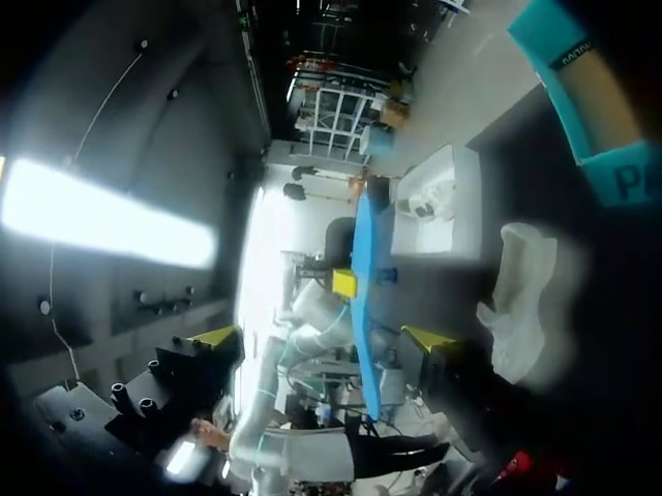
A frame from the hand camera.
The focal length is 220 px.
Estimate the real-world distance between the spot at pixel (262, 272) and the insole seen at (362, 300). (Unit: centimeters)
450.3 centimeters

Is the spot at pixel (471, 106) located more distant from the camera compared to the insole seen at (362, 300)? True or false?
True.

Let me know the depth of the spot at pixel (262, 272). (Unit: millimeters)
Its depth is about 4467 millimeters.

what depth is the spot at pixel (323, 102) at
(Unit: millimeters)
3193 millimeters from the camera.

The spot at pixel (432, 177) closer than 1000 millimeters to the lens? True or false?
True.

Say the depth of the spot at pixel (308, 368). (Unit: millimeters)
Approximately 2071 millimeters.

